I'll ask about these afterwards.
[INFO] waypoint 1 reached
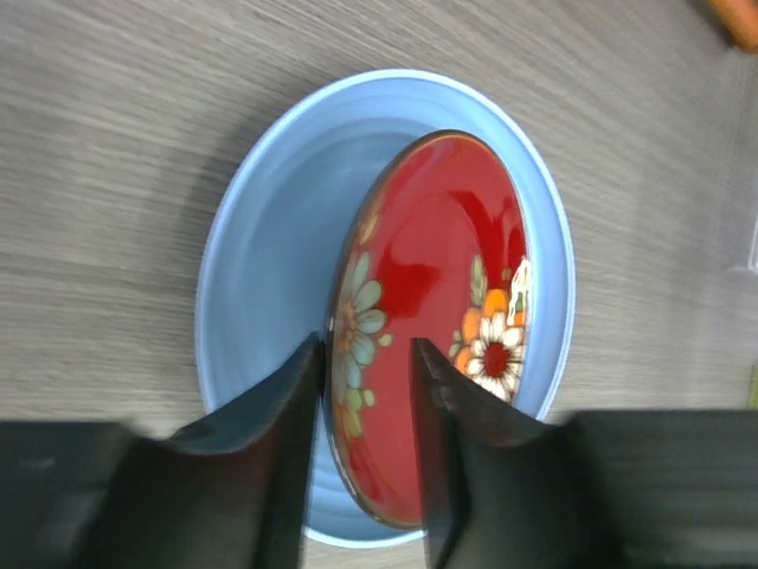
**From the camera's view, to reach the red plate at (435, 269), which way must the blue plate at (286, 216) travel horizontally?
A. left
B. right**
B. right

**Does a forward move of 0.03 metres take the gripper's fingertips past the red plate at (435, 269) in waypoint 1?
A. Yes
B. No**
B. No

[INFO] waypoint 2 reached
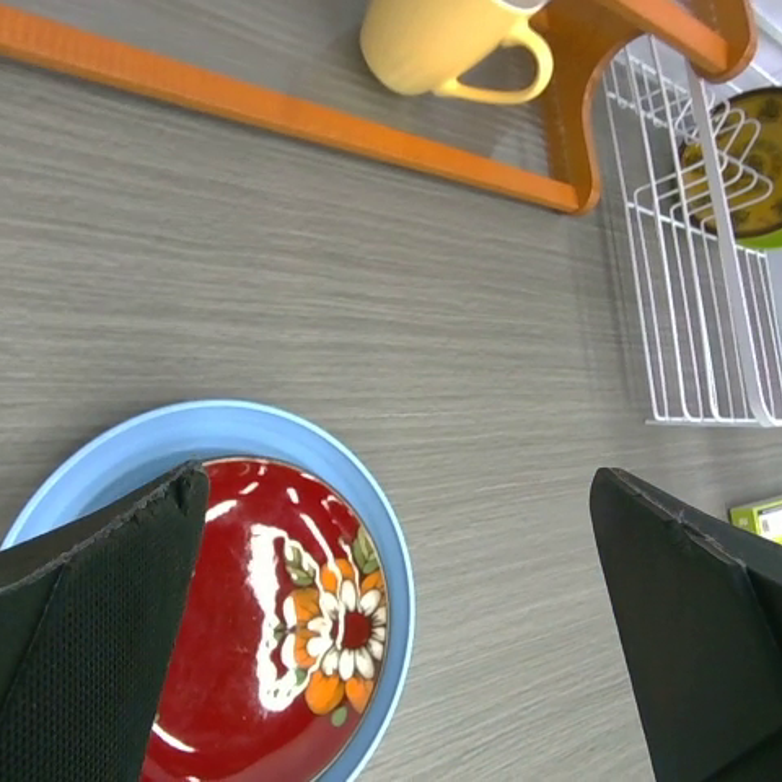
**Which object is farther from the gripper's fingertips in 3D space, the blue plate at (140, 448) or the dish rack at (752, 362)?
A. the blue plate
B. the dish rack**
B. the dish rack

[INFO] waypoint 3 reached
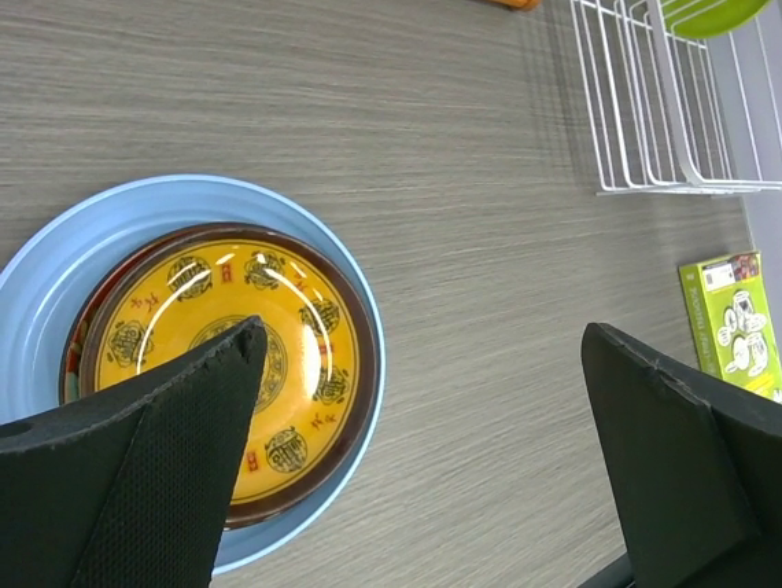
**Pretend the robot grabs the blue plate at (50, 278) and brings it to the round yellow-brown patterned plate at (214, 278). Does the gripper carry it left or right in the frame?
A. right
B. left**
A. right

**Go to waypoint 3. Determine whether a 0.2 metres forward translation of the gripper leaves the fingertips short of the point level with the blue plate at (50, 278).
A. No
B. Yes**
A. No

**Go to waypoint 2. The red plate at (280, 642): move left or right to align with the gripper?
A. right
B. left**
A. right

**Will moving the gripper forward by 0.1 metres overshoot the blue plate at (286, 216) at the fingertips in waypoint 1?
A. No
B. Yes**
B. Yes

